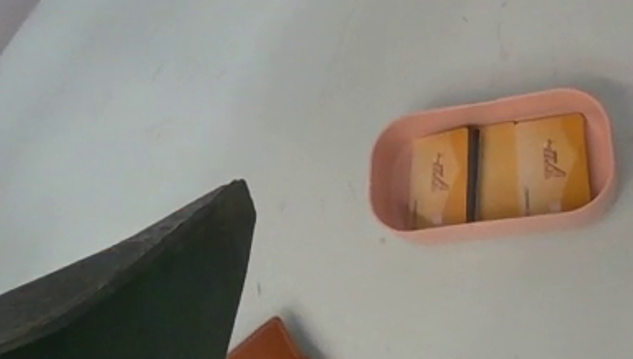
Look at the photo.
**Question:** What depth would a depth sensor at the camera report for the spot at pixel (32, 346) (mm)? A rough figure will do.
**Answer:** 80 millimetres

**Question:** From where this photo was taken, how far away is the spot at pixel (144, 186) (mm)? A rough figure will do.
**Answer:** 734 millimetres

**Question:** I'd like the distance from the camera to the spot at pixel (607, 250). Answer in mm. A rough figure will do.
**Answer:** 496 millimetres

